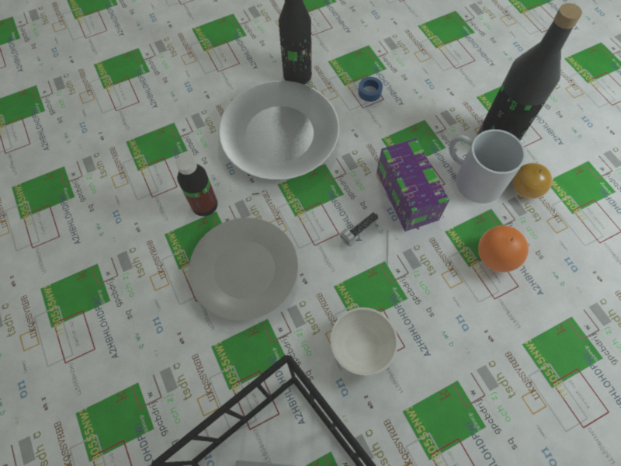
The z-distance from the camera to the surface at column 30, row 268 is 83.3 cm.
The image puts the bowl at pixel column 364, row 341 at a depth of 77.0 cm.
When the bottle at pixel column 532, row 78 and the surface at column 594, row 210 are compared by distance to the camera, the closer is the bottle at pixel column 532, row 78.
Along the camera's viewing axis, the bolt at pixel column 357, row 230 is 83.2 cm out.
The depth at the surface at column 296, row 270 is 80.7 cm.
Straight-line distance, the bolt at pixel column 357, row 230 to the surface at column 261, row 398: 31.6 cm.
From the lens, the surface at column 468, row 366 is about 75.6 cm away.
Between the bottle at pixel column 532, row 78 and the surface at column 468, row 366, the distance is 45.6 cm.
